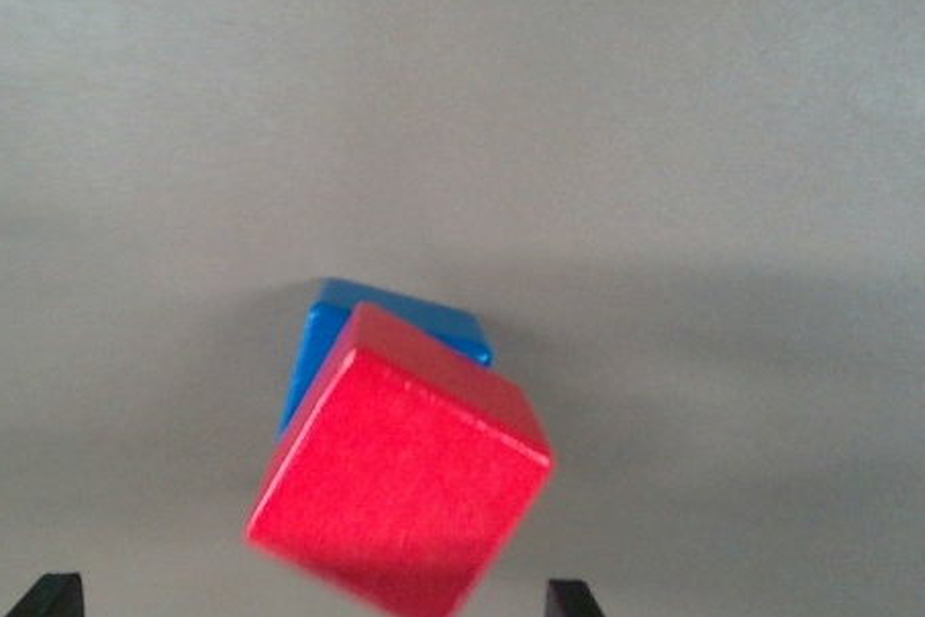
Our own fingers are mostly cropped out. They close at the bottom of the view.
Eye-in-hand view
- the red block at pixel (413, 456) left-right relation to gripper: right
